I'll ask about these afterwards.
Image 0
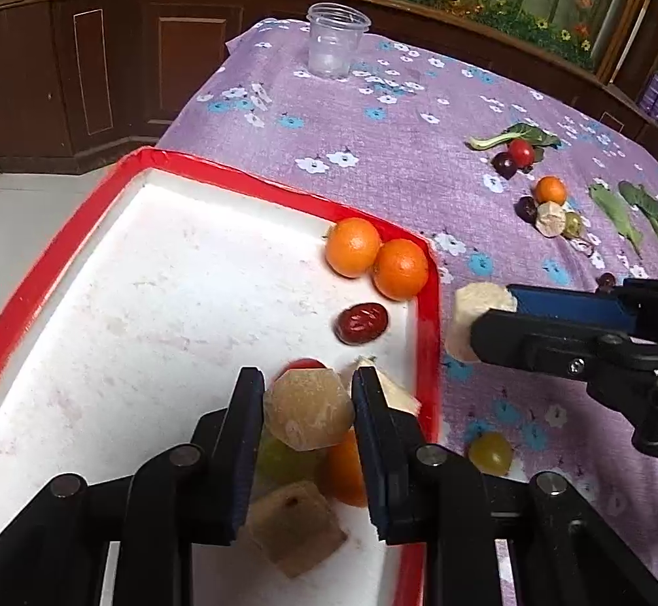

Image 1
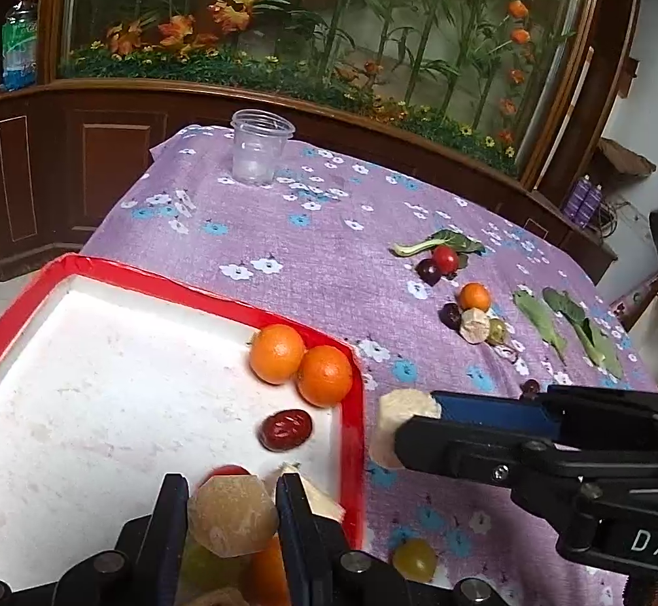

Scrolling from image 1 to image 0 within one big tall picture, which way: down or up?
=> Down
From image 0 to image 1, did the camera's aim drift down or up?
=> Up
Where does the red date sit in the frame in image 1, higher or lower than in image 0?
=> Lower
